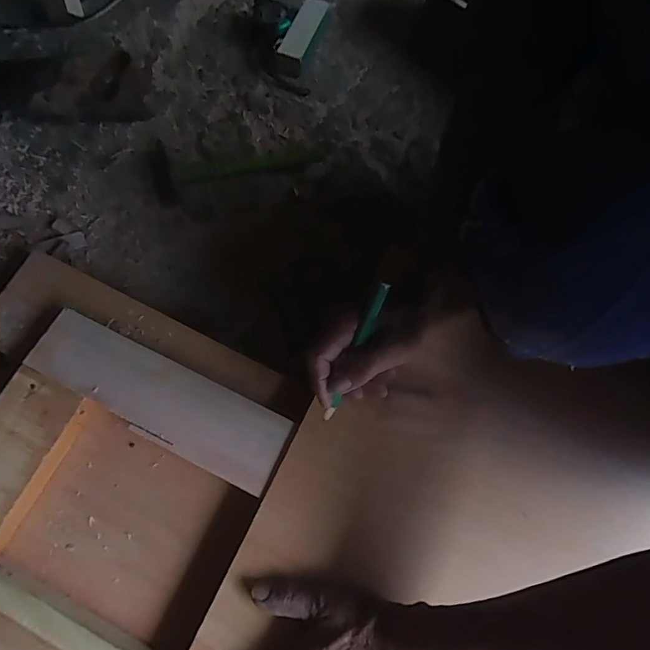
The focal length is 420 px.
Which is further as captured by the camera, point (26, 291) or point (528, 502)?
point (26, 291)

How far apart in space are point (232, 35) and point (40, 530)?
2.442ft

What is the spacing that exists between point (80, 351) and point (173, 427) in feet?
0.410

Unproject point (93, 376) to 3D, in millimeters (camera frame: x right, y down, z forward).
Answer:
(-231, 51, 413)

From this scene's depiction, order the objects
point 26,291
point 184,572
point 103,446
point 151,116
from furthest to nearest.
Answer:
point 151,116 → point 26,291 → point 103,446 → point 184,572

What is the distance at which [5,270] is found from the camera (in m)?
0.527

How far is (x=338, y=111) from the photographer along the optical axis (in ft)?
2.158

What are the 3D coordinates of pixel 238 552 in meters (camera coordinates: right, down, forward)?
(-0.078, 0.203, 0.369)

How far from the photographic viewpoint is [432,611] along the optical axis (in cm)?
31.8

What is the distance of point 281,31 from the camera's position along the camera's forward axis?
652 millimetres

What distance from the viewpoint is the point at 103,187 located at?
22.81 inches

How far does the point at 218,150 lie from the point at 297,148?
0.115 m

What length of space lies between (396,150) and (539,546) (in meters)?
0.544

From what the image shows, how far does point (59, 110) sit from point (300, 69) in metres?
0.353

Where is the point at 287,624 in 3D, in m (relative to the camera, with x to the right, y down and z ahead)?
(-0.031, 0.246, 0.338)

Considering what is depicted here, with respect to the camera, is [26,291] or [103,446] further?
[26,291]

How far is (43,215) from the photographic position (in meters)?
0.562

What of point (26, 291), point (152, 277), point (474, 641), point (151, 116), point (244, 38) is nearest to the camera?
point (474, 641)

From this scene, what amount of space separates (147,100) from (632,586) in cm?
76.0

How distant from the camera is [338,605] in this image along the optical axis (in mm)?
335

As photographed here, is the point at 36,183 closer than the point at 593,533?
No

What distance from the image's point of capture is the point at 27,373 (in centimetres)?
40.9

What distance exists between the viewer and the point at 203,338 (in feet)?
1.527
